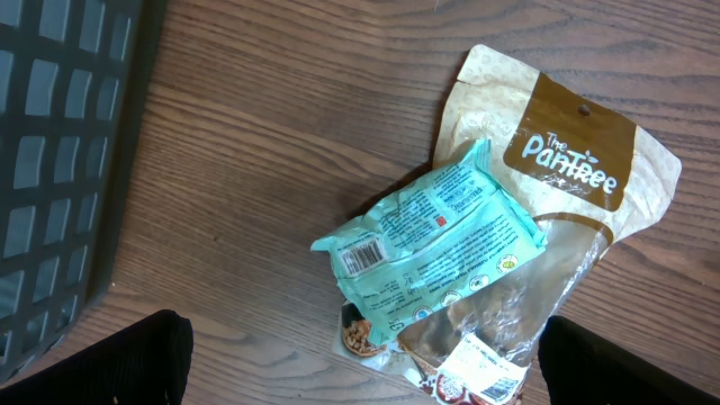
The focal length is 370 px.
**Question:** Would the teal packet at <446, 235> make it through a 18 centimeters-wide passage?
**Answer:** Yes.

